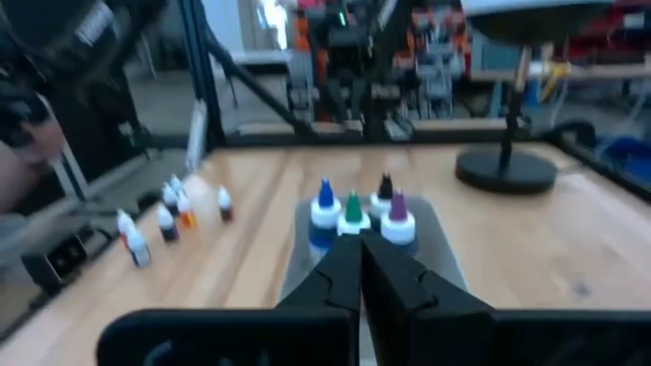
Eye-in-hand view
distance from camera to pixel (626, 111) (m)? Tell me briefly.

Depth: 3.26 meters.

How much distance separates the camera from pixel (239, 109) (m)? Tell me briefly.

Estimated at 3.74 meters.

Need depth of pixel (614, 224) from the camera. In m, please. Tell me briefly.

0.42 meters or so.

